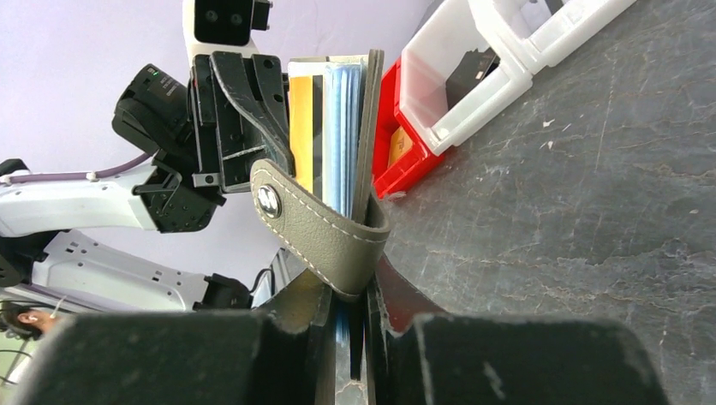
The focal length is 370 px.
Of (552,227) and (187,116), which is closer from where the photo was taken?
(552,227)

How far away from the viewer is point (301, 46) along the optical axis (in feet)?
2.59

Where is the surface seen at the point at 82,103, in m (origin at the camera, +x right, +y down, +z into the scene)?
(-0.522, -0.188, 0.692)

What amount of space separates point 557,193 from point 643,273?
0.288 feet

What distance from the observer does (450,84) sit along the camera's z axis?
1.606 feet

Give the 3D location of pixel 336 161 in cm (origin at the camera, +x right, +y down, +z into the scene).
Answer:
(-0.6, -1.1, 10.1)

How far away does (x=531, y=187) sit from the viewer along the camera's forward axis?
30.1 cm

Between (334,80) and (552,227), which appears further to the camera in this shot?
(552,227)

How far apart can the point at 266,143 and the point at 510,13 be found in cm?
29.5

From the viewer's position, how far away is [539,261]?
262 mm

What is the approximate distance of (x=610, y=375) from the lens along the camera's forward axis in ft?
0.10

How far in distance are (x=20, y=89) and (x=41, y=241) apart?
1.338 ft

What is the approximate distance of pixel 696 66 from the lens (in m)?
0.23

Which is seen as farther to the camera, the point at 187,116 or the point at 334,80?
the point at 187,116

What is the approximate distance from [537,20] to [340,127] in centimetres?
38.4

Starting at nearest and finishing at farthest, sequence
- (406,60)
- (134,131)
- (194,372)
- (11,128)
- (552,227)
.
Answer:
(194,372) < (552,227) < (134,131) < (406,60) < (11,128)

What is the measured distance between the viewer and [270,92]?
0.865ft

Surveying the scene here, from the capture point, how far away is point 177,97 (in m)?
0.32

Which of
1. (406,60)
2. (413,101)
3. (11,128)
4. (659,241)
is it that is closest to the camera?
(659,241)

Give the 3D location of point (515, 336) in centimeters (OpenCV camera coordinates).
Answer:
(1.4, 1.2, 3.3)

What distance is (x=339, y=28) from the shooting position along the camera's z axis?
80.3 centimetres

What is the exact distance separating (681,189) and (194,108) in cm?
31.3

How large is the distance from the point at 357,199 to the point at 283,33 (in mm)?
774
